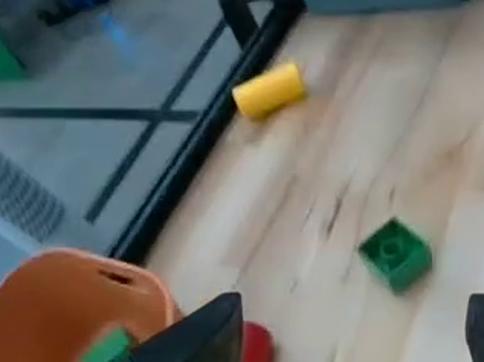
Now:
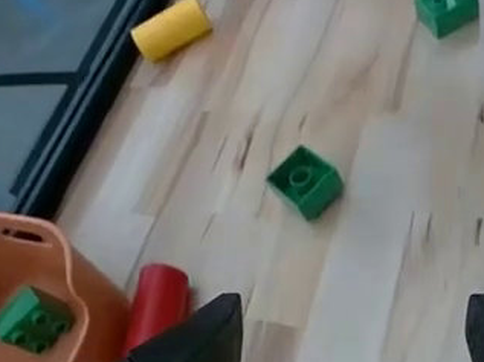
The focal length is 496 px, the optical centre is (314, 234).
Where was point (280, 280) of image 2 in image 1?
[362, 350]
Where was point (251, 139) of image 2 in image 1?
[339, 206]
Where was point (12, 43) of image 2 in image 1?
[105, 80]
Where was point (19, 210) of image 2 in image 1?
[114, 252]
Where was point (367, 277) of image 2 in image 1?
[453, 358]
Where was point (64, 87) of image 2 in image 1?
[147, 123]
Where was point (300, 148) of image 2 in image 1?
[392, 220]
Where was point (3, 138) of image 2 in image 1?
[86, 166]
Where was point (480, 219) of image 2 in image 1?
out of view
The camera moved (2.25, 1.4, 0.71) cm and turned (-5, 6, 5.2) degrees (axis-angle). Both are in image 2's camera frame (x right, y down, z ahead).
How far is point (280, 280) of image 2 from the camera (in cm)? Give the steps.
In image 1: (362, 350)
Lens distortion: small
With the camera's turn undone = (362, 350) rotated by (5, -6, -5.2) degrees = (318, 302)
Parallax in x = 318 - 280 = 38 px
Pixels from centre = 318 - 314 = 4 px
Depth = (focal length * move right - pixels from centre * move ahead) / parallax = (496 * 2.25 - 4 * 0.71) / 38 = (1116 - 2.84) / 38 = 1113.16 / 38 = 29.3 cm
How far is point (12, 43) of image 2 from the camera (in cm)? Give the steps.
In image 1: (105, 80)
Lens distortion: small
With the camera's turn undone = (105, 80) rotated by (5, -6, -5.2) degrees = (16, 45)
Parallax in x = 16 - 12 = 4 px, too small to triangulate
Depth by eye ≈ 238.6 cm
